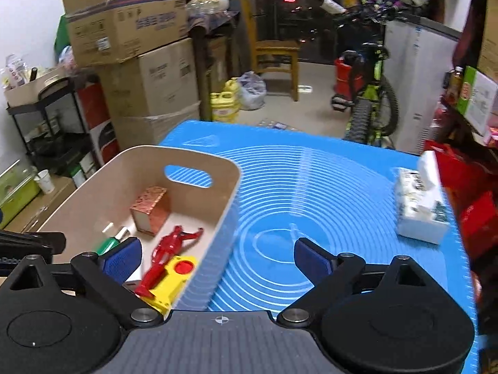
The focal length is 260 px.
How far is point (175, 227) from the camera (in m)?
0.38
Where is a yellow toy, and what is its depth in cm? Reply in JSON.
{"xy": [175, 275], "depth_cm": 29.3}
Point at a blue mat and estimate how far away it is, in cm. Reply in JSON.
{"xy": [309, 188], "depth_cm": 45.4}
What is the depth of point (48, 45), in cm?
96.7
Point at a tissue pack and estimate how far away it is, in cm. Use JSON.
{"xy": [421, 201], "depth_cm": 30.3}
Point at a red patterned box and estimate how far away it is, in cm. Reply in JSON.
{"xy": [151, 203], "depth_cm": 36.7}
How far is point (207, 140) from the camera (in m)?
0.61
